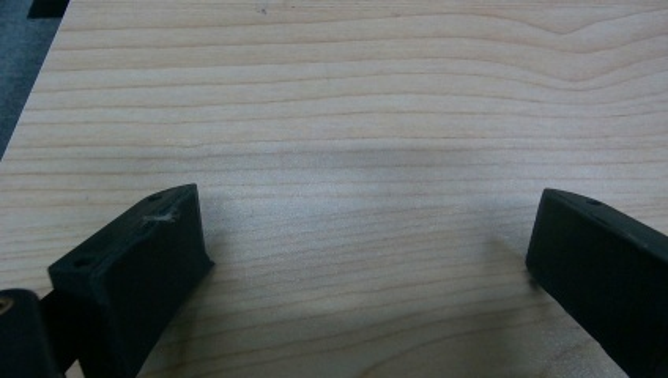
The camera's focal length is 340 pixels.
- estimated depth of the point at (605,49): 0.13 meters
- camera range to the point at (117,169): 0.11 meters
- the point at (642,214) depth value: 0.11 meters
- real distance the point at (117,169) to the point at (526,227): 0.13 meters
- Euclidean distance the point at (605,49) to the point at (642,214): 0.07 meters
